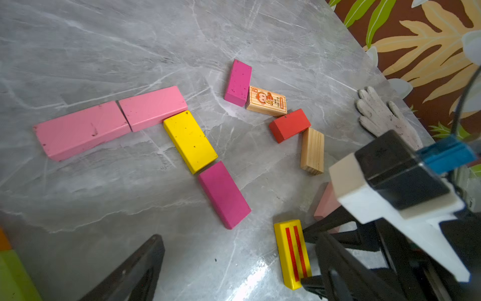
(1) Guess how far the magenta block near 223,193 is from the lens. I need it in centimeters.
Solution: ~17.2 cm
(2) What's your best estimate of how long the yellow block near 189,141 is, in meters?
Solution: ~0.061 m
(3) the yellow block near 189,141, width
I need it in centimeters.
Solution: ~3.2 cm
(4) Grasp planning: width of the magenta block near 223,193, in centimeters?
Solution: ~3.0 cm
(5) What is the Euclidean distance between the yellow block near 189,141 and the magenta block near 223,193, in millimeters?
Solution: ~62 mm
